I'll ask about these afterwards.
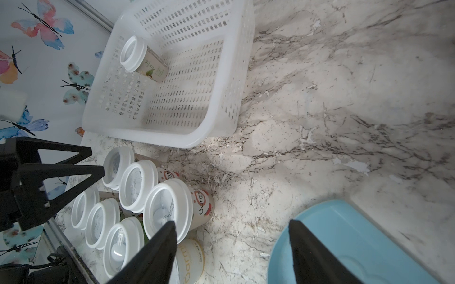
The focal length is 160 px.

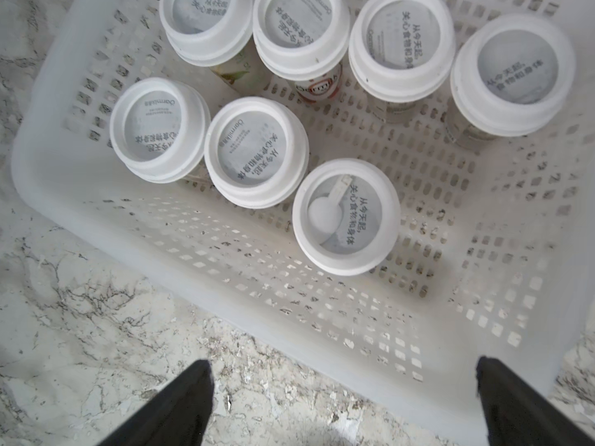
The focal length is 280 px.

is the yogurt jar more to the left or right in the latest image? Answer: right
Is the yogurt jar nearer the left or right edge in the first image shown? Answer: left
